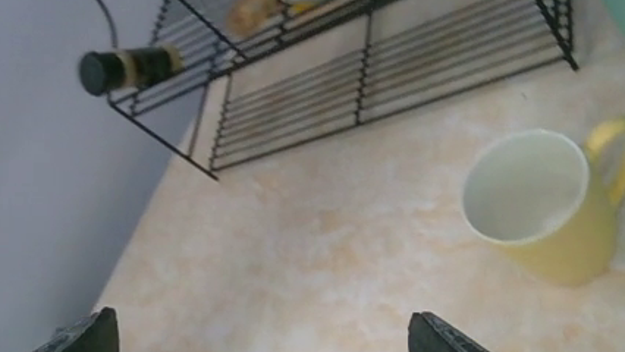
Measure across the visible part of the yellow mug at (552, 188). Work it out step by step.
Physical size ≈ 9.1 cm
Edges: (476, 165), (616, 207)
Apparent size = sqrt((616 - 476)^2 + (207 - 165)^2) = 146 px
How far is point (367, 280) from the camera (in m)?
0.571
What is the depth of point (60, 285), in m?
0.855
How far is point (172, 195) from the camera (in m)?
0.836
